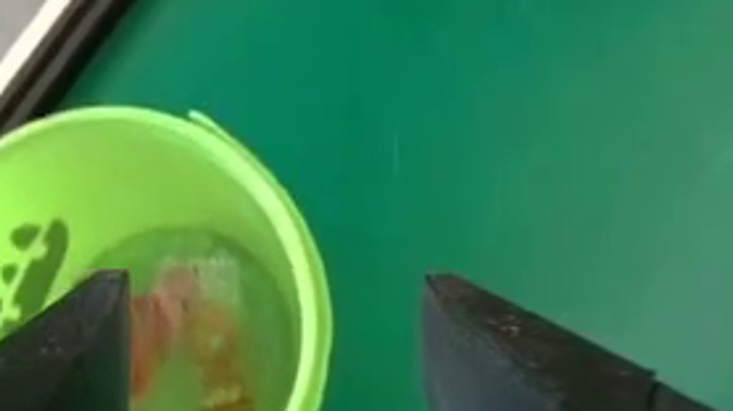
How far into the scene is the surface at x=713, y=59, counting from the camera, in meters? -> approx. 0.403 meters
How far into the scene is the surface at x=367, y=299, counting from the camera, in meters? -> approx. 0.382 meters
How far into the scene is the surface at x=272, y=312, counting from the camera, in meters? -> approx. 0.367 meters
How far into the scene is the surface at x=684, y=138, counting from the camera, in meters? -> approx. 0.395 meters
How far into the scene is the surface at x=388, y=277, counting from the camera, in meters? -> approx. 0.384 meters
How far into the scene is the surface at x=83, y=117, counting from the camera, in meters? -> approx. 0.280 meters
